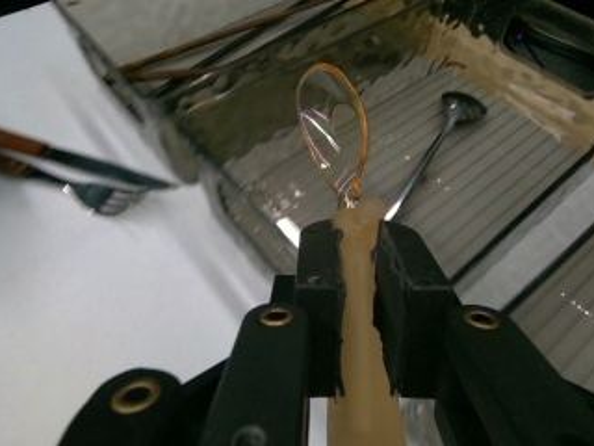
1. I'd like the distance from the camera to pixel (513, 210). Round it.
Roughly 0.26 metres from the viewpoint.
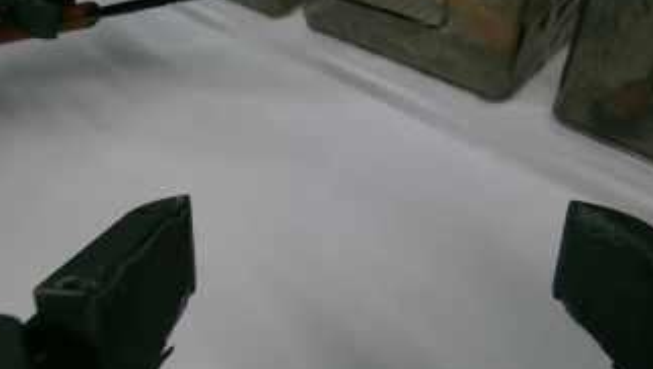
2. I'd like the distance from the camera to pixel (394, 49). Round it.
Roughly 0.24 metres from the viewpoint.
